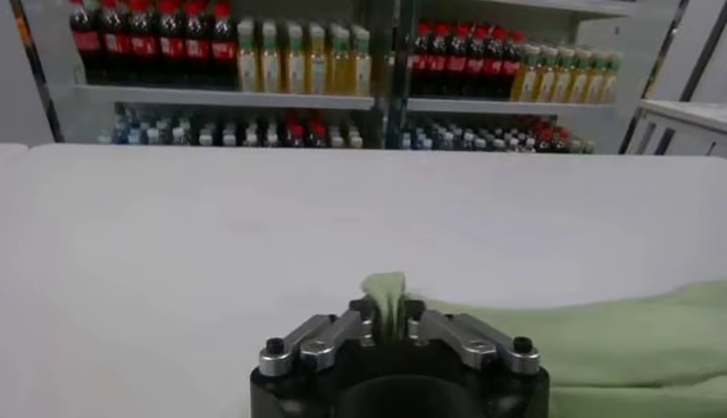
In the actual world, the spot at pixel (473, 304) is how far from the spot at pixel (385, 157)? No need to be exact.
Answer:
299 mm
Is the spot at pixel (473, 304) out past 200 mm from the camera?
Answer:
yes
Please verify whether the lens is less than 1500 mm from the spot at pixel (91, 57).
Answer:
yes
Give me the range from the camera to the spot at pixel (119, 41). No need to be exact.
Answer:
1043 mm
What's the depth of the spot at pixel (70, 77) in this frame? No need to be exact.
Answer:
1066 mm
